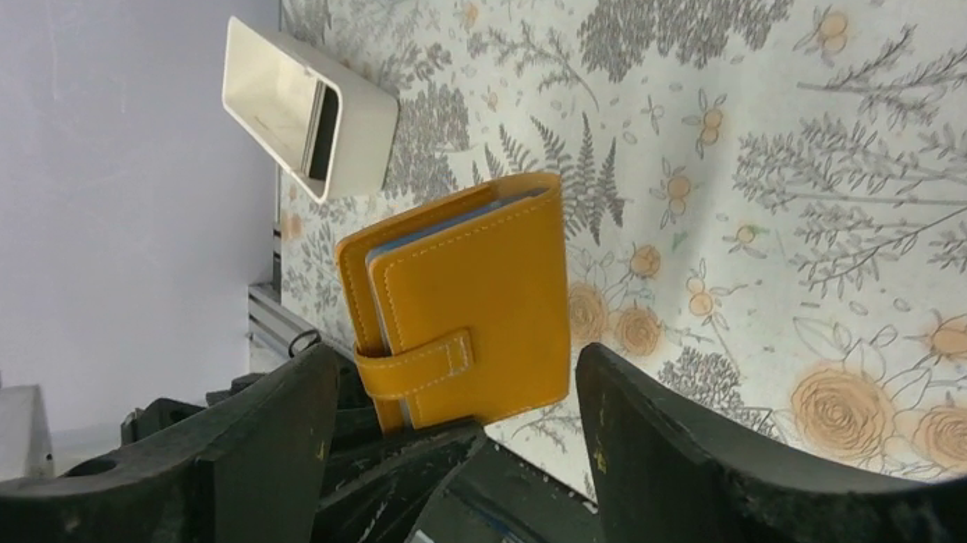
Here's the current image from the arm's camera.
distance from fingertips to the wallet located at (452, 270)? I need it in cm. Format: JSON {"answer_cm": 5.5}
